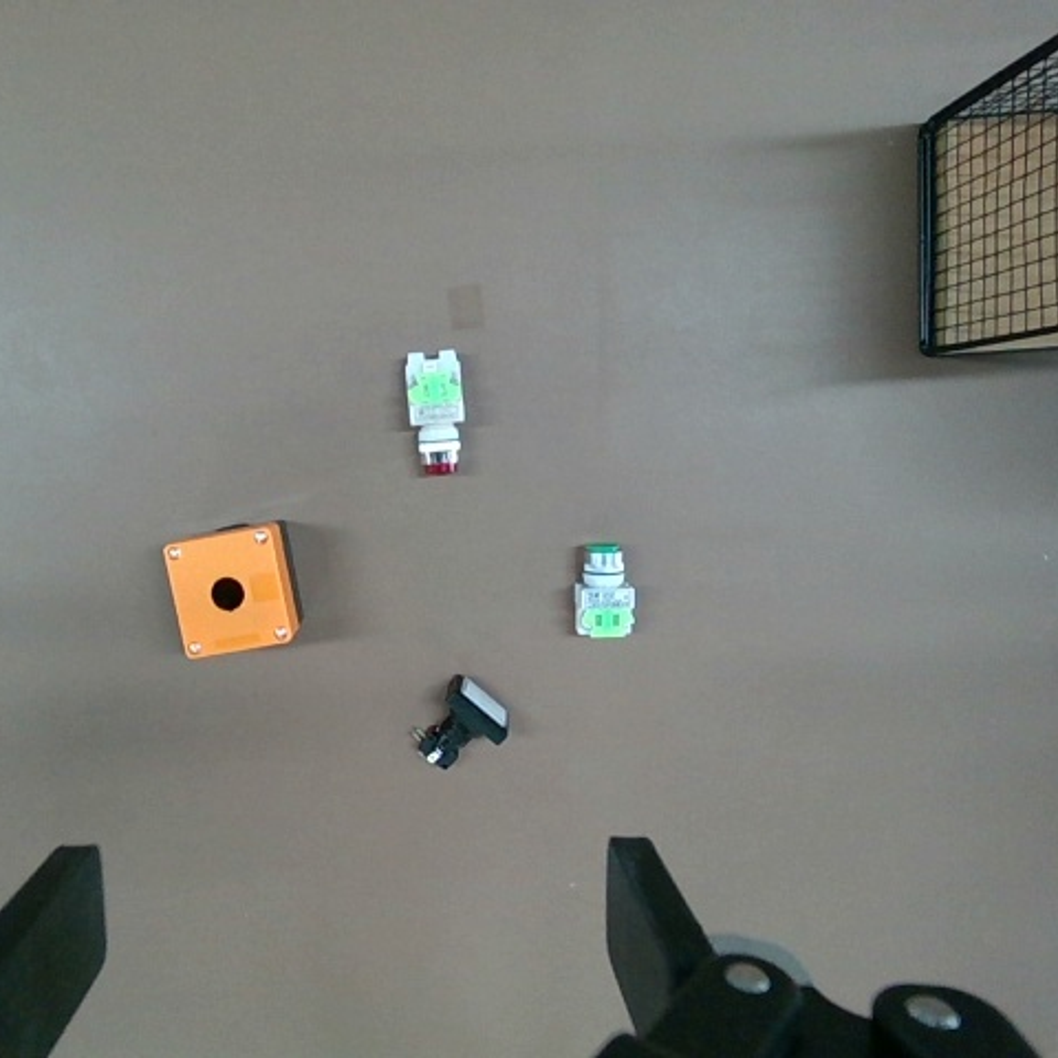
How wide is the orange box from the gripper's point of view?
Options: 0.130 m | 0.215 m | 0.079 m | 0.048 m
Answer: 0.079 m
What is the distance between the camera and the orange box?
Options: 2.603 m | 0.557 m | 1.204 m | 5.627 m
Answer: 0.557 m
